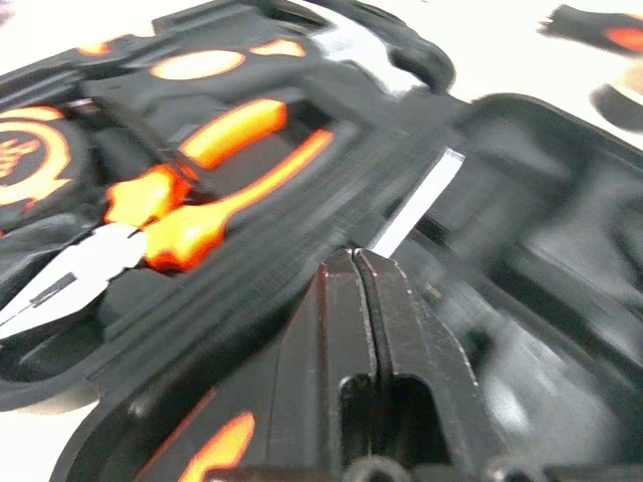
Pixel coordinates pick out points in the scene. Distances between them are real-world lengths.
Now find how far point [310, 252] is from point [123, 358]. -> 0.058 meters.
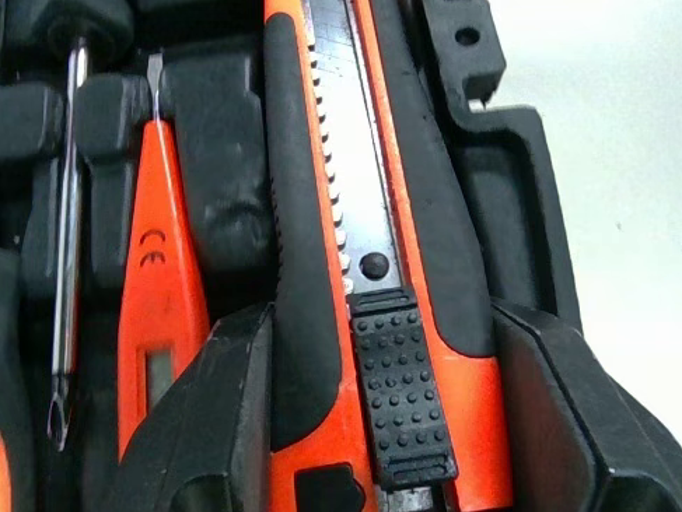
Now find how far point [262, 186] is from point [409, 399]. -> 0.051 meters.
